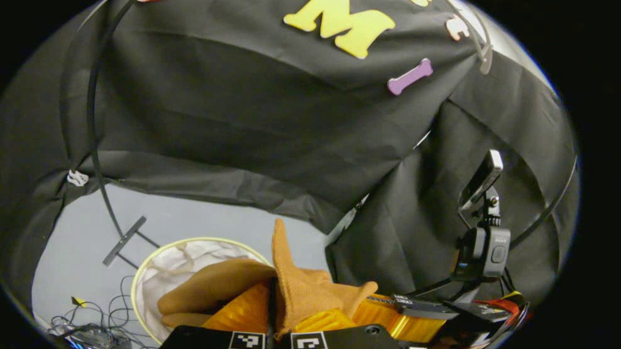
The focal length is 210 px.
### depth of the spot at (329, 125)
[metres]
~0.721 m

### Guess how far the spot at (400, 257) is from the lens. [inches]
~33.0 in

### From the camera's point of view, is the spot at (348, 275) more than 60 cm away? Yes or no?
yes

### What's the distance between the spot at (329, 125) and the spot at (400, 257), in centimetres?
~75.2 cm

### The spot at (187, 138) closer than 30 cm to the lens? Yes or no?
no

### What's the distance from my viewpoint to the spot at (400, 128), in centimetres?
~80.8 cm

